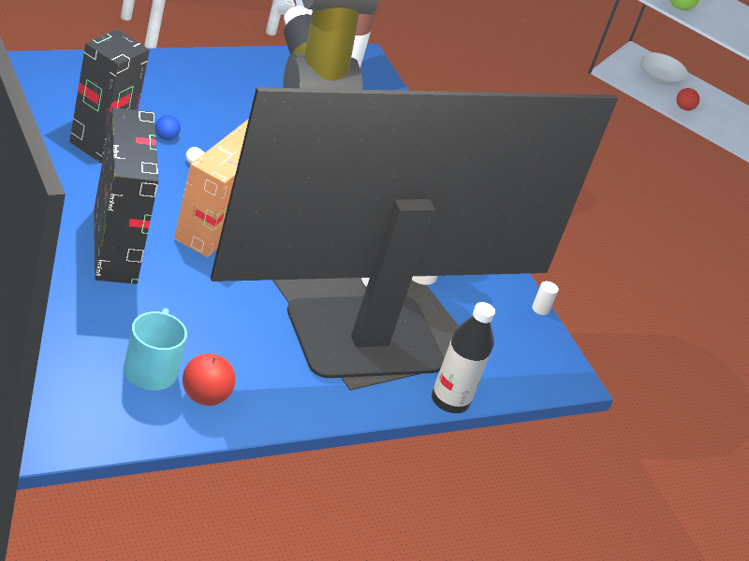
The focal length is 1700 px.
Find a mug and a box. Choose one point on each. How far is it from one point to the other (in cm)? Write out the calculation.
Mug: pixel (154, 351), depth ≈ 237.4 cm
Box: pixel (107, 88), depth ≈ 270.4 cm
Offset across the image ≈ 42.2 cm
Depth offset = 270.4 - 237.4 = 33.0 cm
Total distance = sqrt(offset across the image^2 + depth offset^2) = sqrt(42.2^2 + 33.0^2) = 53.6 cm
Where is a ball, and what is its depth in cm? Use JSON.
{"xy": [168, 127], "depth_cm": 285.2}
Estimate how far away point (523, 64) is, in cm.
462.5
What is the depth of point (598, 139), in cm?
247.6
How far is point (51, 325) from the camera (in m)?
2.472
